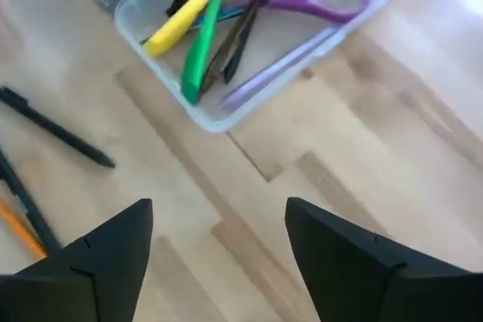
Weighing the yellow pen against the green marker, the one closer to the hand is the green marker.
